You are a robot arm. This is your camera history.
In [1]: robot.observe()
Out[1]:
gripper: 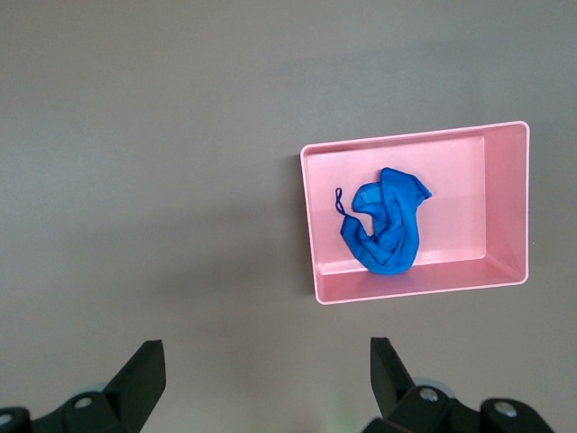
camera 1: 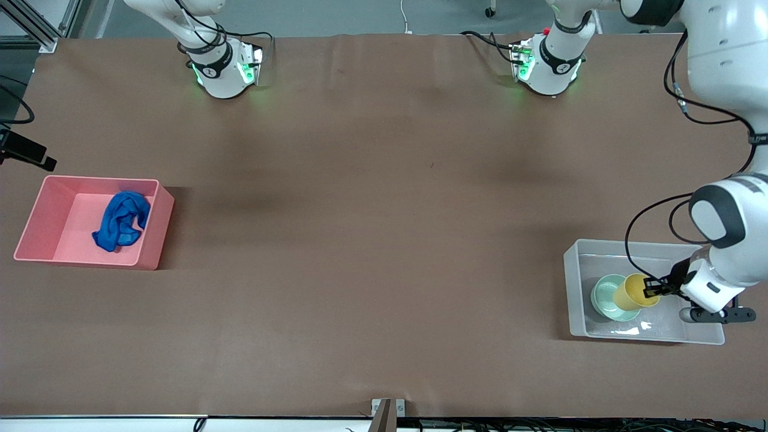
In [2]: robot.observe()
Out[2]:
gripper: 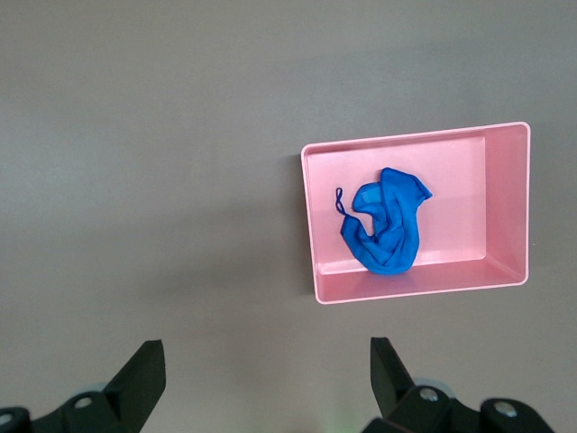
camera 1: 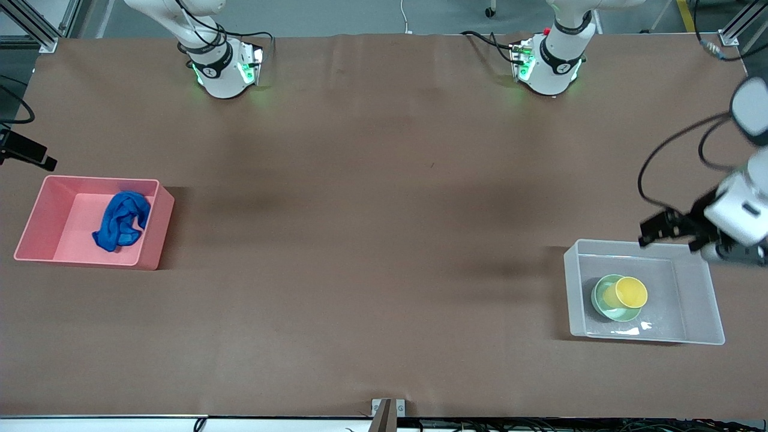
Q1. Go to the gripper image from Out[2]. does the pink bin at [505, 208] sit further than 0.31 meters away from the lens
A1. yep

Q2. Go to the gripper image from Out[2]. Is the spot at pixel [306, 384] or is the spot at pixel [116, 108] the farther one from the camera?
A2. the spot at pixel [306, 384]

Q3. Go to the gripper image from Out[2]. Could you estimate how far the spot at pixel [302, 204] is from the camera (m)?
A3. ~0.607 meters

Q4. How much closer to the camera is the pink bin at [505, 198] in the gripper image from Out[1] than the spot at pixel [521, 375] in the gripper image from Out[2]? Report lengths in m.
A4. 0.111 meters

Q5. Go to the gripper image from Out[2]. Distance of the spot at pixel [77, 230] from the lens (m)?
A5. ~0.623 meters

